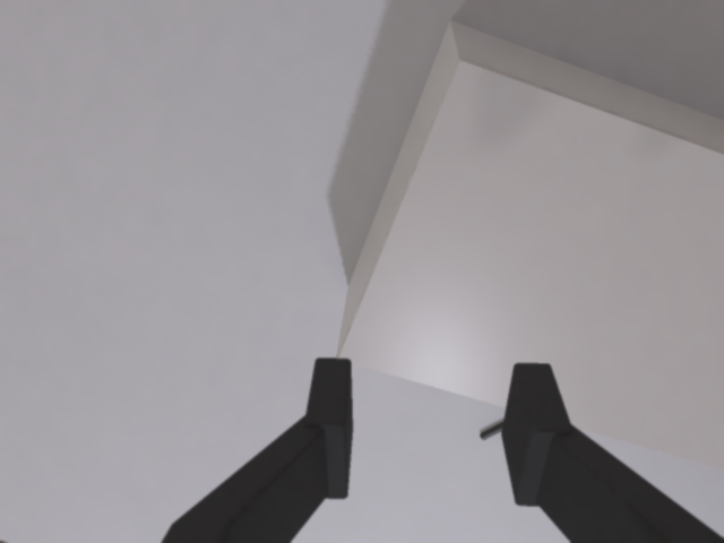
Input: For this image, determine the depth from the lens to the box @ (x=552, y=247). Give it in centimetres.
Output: 18.1
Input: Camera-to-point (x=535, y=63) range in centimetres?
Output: 17.4
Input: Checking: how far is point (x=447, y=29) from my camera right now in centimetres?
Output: 18.8
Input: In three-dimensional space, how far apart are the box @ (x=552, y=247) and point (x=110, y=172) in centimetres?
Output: 17.9
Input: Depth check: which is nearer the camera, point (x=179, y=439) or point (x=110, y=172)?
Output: point (x=110, y=172)
